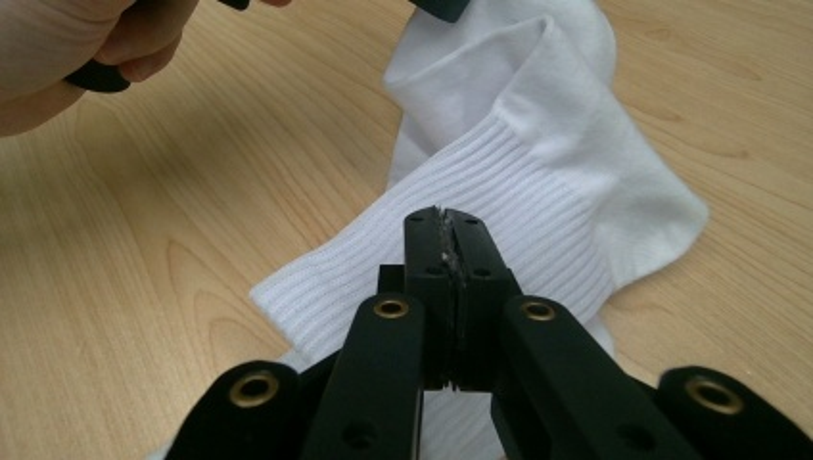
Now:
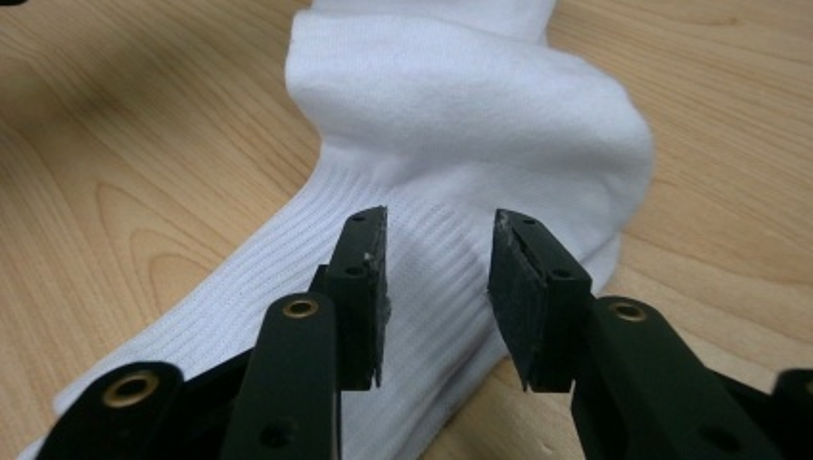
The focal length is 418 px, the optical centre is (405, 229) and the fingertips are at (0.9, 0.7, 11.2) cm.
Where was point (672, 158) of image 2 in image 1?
[673, 286]
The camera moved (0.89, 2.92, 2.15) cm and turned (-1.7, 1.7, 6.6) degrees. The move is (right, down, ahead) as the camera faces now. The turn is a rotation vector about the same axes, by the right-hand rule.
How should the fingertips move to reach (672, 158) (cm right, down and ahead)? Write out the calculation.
Same point in image 1: (673, 286)
Lens distortion: small
Corrected for the turn = (673, 286) rotated by (1.7, -1.7, -6.6) degrees = (659, 243)
Shift in y = 243 - 158 = 85 px
Pixels from centre = 243 - 229 = 14 px
Depth = (focal length * move down - pixels from centre * move ahead) / shift = (418 * 2.92 - 14 * 2.15) / 85 = (1220.56 - 30.1) / 85 = 1190.46 / 85 = 14.0 cm
Right of the camera = (x - centre x) * depth / focal length = (672 - 405) * 14.0 / 418 = 8.9 cm
Down from the camera = (y - centre y) * depth / focal length = (158 - 229) * 14.0 / 418 = -2.4 cm
From the fingertips = (right, down, depth) - fingertips = (8.9, -2.4, 14.0) - (0.9, 0.7, 11.2) = (8.0, -3.1, 2.8) cm
Between the fingers? no
